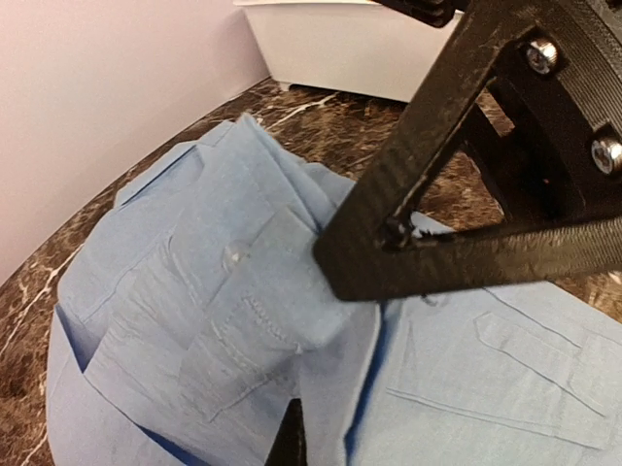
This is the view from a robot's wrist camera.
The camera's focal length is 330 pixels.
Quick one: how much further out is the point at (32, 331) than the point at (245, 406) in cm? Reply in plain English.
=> 8.4 cm, approximately.
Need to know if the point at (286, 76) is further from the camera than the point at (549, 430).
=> Yes
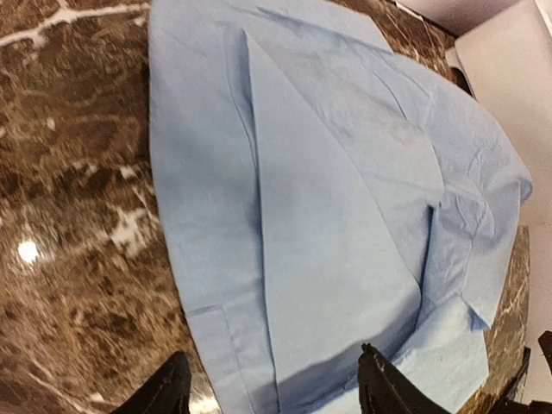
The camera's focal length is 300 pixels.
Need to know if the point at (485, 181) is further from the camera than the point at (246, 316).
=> Yes
